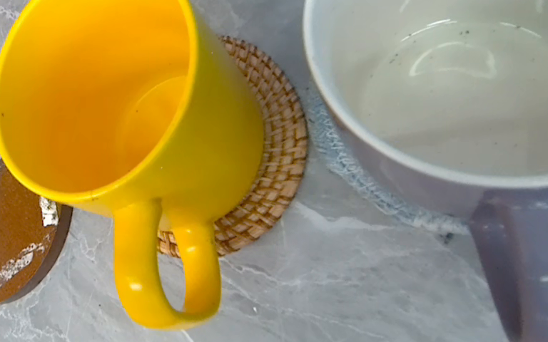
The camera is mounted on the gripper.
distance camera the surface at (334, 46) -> 16.5 cm
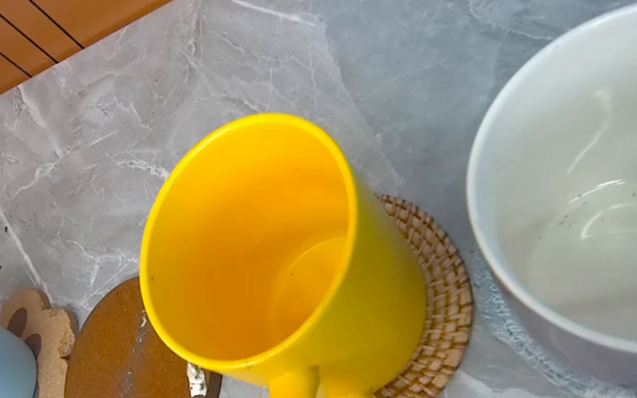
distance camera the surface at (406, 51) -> 30.4 cm
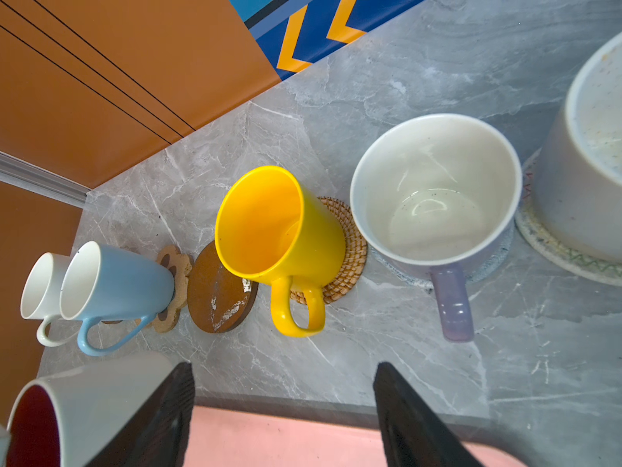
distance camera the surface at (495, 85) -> 24.9 cm
